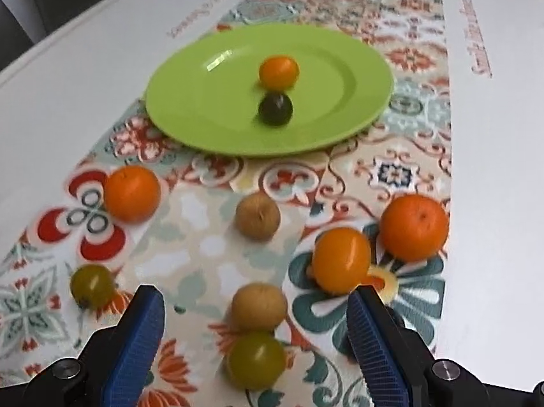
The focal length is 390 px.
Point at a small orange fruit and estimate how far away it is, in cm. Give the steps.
Location: (131, 189)
Edges: (132, 165), (132, 222)
Apparent size = 222 − 165 = 57 px
Actual size ≈ 3.8 cm
Distance = focal length × actual size / apparent size = 390 × 3.8 / 57 = 26.0 cm
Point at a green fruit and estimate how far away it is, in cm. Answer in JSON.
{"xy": [255, 362], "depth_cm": 17.0}
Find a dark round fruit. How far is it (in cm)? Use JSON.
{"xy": [276, 106], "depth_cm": 29.9}
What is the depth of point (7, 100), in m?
0.426
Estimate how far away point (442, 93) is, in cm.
33.7
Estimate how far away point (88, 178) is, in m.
0.301
